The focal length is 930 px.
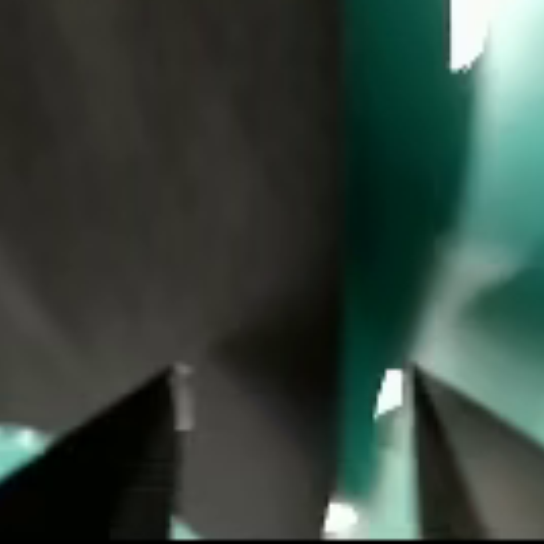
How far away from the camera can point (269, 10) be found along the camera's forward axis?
12.9cm

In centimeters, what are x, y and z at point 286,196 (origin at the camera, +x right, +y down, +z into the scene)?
(0.2, -1.2, 14.9)

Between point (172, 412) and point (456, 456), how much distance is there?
44 mm

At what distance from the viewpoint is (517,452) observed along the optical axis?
13.2cm

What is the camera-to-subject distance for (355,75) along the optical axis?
14.5cm

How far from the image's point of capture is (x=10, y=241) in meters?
0.20

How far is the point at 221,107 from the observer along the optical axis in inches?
5.68

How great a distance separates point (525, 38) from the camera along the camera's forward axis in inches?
5.08

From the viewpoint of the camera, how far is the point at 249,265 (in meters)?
0.16

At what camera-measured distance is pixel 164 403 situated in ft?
0.48

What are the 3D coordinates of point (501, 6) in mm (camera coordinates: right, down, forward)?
(32, -37, 128)

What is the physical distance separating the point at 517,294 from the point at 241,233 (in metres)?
0.05

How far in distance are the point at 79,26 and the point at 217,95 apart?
0.088 ft

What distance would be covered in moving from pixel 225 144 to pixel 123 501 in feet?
0.19

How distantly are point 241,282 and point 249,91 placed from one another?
0.130 feet

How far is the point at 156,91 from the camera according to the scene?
150 millimetres

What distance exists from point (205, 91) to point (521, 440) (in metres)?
0.07

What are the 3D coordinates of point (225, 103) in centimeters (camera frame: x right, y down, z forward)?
(-0.7, -2.6, 14.3)
